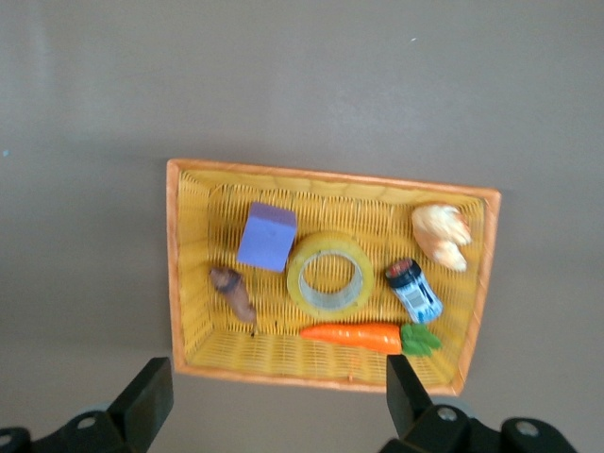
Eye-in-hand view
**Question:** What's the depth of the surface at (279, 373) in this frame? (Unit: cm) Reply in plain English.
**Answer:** The estimated depth of the surface at (279, 373) from the camera is 49.2 centimeters.

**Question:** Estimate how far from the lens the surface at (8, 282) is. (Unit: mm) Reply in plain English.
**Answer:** Measured from the camera, the surface at (8, 282) is 521 millimeters away.

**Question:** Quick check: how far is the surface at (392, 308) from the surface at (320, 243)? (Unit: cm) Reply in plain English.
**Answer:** The 3D distance between the surface at (392, 308) and the surface at (320, 243) comes to 15.6 centimeters.

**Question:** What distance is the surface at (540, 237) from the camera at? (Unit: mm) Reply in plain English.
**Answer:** The estimated depth of the surface at (540, 237) from the camera is 505 millimeters.

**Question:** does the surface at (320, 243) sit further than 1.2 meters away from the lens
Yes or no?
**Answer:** No

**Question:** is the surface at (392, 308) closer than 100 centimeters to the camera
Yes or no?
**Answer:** Yes

